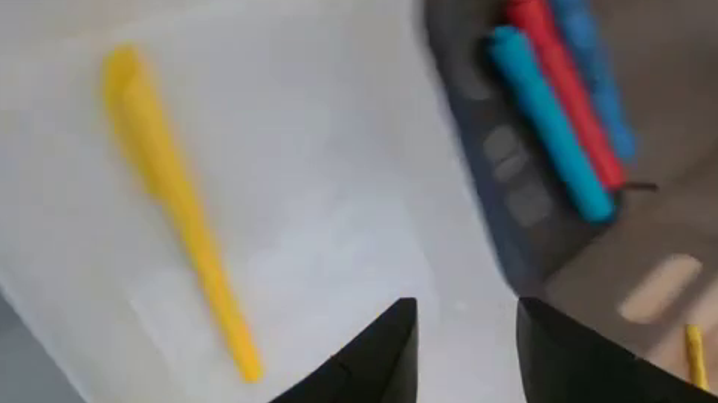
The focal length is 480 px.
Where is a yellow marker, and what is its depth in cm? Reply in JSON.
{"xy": [131, 98], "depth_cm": 17.5}
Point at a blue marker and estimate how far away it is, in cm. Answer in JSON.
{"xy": [510, 49], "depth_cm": 23.5}
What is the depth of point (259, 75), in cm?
19.6
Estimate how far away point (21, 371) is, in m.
0.171
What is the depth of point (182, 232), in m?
0.190
